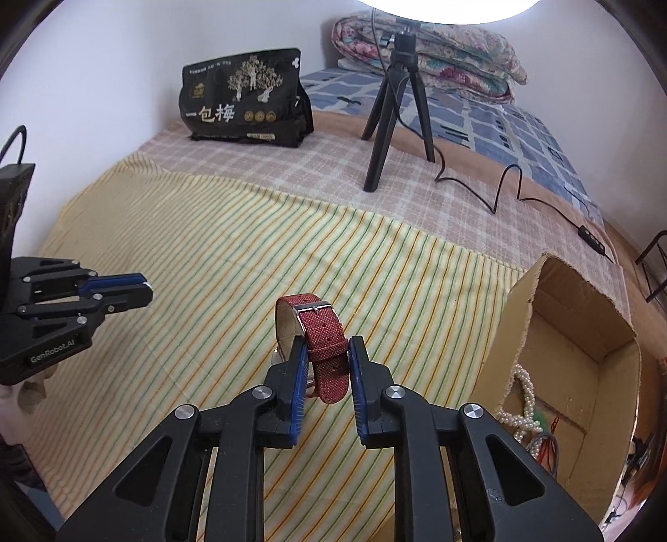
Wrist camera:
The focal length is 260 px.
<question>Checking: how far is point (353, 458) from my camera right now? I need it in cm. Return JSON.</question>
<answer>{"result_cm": 13.4}</answer>
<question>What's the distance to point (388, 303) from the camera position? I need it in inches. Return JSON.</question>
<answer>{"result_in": 7.8}</answer>
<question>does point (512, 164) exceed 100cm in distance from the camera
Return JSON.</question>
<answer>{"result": false}</answer>
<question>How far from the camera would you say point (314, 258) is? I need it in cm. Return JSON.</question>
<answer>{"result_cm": 22.0}</answer>
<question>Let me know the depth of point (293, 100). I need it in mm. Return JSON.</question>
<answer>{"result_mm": 285}</answer>
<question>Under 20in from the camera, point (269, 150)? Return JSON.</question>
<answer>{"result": true}</answer>
